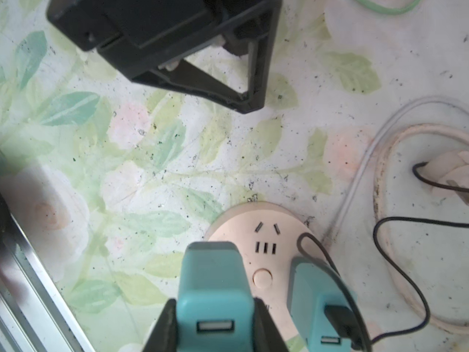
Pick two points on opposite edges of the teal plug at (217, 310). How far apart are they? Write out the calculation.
Real span ≈ 2.5 cm
Edge pixels: (176, 310), (254, 310)
Apparent span = 254 - 176 = 78 px
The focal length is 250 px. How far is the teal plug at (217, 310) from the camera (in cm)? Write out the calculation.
Depth = focal length × real span / apparent span = 250 × 2.5 / 78 = 8.0 cm
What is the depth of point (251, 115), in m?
0.209
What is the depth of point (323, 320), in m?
0.144
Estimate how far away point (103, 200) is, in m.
0.215
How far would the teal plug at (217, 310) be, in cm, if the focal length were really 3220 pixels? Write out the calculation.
Depth = focal length × real span / apparent span = 3220 × 2.5 / 78 = 103.2 cm
